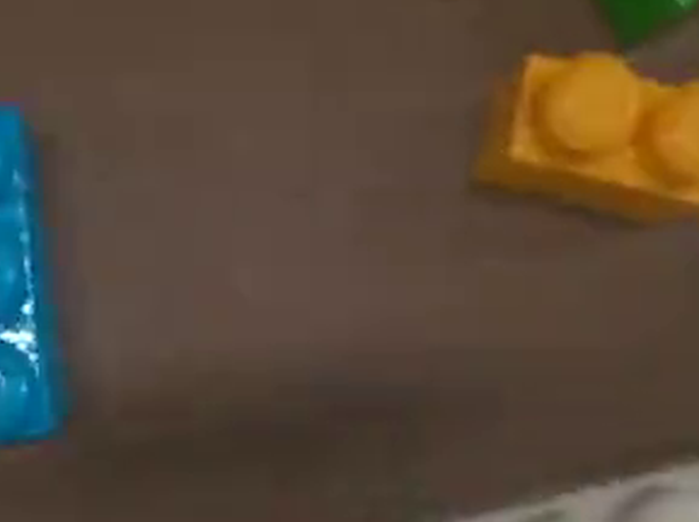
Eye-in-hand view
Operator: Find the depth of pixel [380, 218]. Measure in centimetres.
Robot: 31.3 cm.
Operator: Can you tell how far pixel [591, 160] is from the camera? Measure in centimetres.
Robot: 28.2 cm.
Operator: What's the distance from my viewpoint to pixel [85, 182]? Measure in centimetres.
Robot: 29.8 cm.
